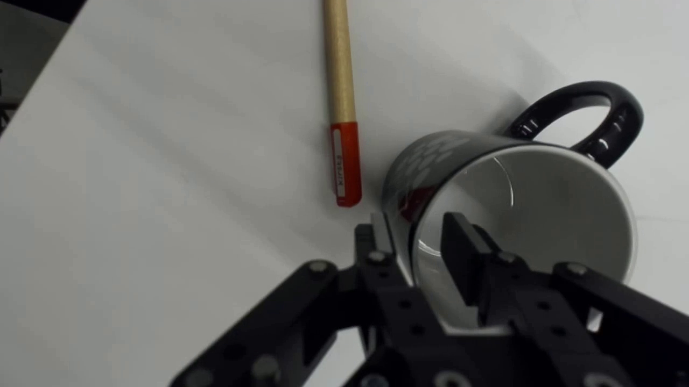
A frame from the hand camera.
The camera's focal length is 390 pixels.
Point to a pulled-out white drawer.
No pulled-out white drawer visible
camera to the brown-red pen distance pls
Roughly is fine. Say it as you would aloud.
Eight inches
